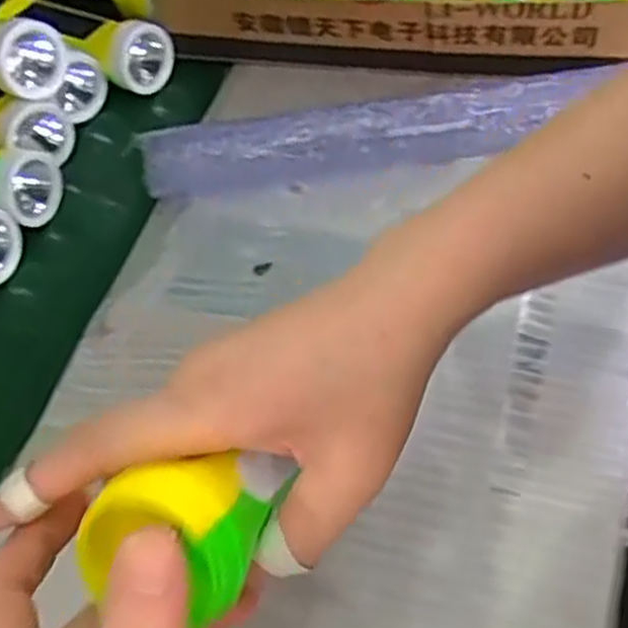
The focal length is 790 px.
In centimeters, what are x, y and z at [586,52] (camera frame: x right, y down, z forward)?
(19.1, -18.2, 54.7)

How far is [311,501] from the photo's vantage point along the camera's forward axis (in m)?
0.256

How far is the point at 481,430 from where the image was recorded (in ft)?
1.431

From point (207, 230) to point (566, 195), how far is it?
28.9cm

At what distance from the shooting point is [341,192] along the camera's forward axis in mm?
532

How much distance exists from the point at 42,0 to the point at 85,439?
496 millimetres

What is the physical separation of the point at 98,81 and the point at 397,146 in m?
0.227

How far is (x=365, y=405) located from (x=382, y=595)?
0.583ft

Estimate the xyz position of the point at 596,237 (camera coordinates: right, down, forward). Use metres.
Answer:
(0.116, -0.031, 0.318)

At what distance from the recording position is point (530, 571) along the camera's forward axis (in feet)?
1.264

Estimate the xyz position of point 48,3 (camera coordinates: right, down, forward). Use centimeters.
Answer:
(-20.1, -23.6, 63.1)

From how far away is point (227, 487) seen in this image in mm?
248

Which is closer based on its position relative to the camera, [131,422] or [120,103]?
[131,422]

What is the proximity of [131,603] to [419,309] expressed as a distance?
0.129 m

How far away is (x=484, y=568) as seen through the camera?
1.274 ft

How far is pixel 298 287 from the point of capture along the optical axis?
0.510 meters

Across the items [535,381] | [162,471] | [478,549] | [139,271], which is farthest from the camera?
[139,271]

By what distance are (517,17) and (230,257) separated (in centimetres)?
25.0

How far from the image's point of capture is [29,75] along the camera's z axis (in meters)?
0.542

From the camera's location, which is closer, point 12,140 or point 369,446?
point 369,446

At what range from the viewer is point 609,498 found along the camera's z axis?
401 mm

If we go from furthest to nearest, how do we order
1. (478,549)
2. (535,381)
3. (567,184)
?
(535,381), (478,549), (567,184)

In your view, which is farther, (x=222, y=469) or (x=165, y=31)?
(x=165, y=31)
